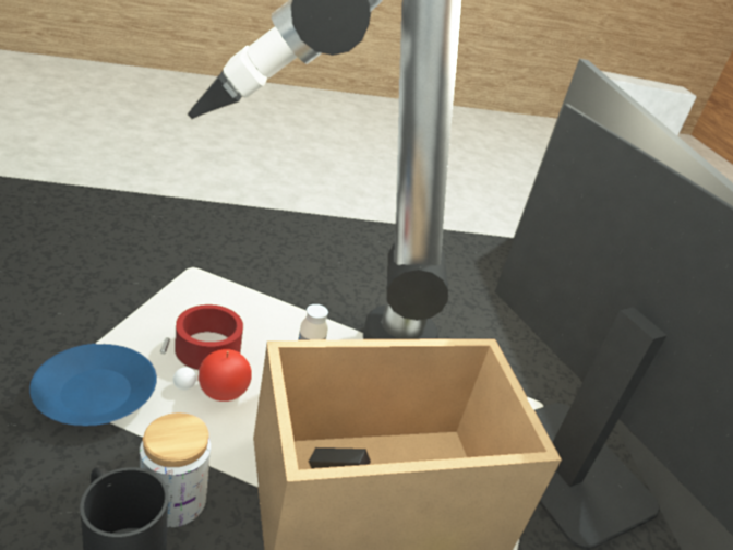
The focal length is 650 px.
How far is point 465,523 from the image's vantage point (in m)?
0.738

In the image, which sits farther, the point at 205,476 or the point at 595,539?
the point at 595,539

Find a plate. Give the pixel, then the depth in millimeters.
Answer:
(93, 384), 893 millimeters

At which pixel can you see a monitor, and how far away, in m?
(692, 347), 0.722 m

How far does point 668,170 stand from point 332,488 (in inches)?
19.84

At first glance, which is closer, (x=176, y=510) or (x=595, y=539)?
(x=176, y=510)

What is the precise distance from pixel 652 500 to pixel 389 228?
29.14 inches

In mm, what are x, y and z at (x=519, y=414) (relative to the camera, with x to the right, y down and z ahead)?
(183, 166, 772)

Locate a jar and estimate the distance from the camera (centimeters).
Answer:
(179, 463), 68.9 centimeters

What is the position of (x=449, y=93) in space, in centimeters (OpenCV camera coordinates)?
(10.7, -23.2, 83.2)

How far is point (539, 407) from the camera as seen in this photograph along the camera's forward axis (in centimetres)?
102.2

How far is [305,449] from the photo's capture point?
2.851ft

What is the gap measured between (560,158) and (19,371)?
0.772 metres

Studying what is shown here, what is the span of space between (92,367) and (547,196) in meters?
0.665

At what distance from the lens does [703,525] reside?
0.811 metres

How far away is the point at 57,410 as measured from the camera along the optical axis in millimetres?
838

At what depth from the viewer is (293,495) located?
2.090 ft

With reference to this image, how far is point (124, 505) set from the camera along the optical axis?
71.1 centimetres

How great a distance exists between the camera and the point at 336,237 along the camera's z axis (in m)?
1.326

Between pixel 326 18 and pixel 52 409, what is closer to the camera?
pixel 326 18
